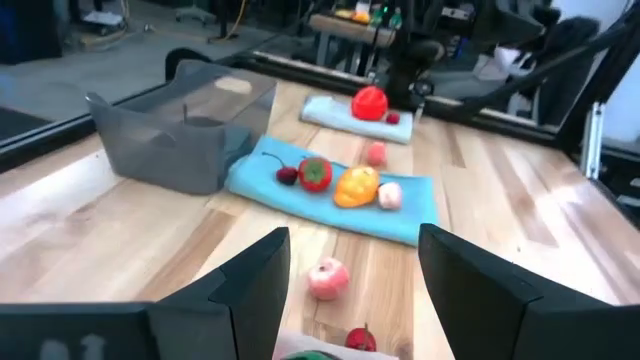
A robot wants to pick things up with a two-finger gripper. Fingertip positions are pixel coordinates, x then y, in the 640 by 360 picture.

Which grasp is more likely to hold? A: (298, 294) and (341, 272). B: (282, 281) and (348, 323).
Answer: A

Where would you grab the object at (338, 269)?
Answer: [[294, 278], [356, 298]]

